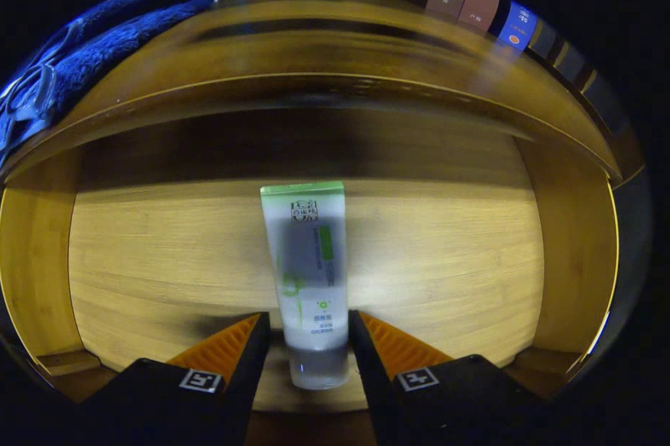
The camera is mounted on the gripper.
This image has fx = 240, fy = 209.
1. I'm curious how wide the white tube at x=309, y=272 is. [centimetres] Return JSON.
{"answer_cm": 3.8}
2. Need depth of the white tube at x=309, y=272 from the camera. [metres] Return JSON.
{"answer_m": 0.118}
